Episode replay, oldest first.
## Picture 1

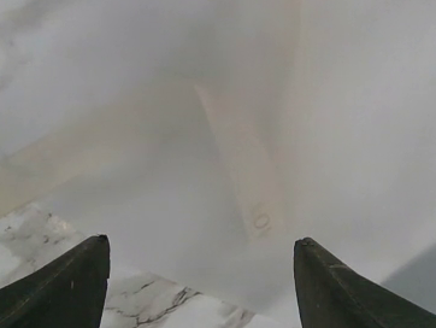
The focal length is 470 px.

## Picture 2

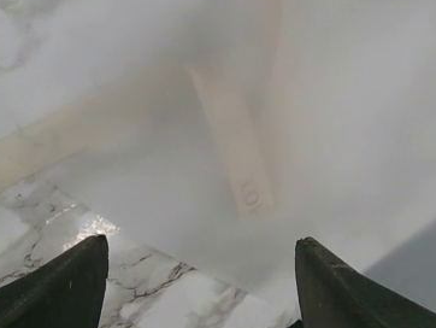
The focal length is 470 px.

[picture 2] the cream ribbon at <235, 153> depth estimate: 30.3 cm
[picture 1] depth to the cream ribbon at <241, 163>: 27.5 cm
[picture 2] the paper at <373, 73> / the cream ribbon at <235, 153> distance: 10.7 cm
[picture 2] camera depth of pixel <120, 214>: 29.4 cm
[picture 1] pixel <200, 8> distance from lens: 24.3 cm
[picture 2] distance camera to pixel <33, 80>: 26.4 cm
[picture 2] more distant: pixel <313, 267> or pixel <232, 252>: Pixel <232, 252>
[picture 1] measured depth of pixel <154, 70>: 24.6 cm
